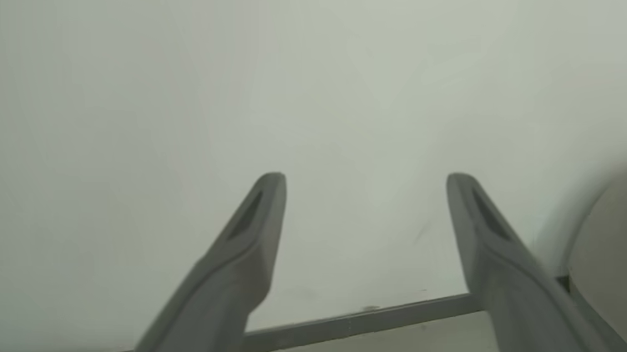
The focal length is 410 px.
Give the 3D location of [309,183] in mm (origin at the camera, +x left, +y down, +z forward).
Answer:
(3, 9, 519)

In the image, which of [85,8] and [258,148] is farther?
[258,148]

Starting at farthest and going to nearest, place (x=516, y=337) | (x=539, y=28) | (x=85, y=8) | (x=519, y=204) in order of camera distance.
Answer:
(x=519, y=204)
(x=539, y=28)
(x=85, y=8)
(x=516, y=337)

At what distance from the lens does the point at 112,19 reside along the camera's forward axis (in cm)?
38.9

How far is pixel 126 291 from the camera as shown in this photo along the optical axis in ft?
1.843

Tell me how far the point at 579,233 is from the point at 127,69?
0.658 meters

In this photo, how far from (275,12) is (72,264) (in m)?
0.377

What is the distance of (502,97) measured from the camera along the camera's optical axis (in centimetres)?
48.9

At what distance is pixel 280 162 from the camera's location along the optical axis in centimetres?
49.5

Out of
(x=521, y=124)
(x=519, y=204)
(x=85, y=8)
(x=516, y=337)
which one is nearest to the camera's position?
(x=516, y=337)

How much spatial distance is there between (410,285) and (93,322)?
1.428 ft

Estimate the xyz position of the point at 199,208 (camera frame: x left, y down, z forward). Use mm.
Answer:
(131, 38, 515)

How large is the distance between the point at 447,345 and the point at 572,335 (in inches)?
26.52

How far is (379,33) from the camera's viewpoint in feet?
1.396

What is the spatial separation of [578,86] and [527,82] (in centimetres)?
8.2

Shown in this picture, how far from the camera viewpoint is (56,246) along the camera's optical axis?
51.0cm

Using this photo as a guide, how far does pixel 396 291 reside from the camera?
65.5 centimetres

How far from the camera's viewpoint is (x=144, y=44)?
0.405 meters

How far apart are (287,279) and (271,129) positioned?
23.2 centimetres

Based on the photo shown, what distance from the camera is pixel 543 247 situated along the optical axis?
0.661 m

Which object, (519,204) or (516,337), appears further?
(519,204)

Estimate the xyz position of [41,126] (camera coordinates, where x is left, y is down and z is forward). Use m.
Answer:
(0.264, -0.050, 0.433)

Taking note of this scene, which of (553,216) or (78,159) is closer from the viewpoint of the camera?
(78,159)
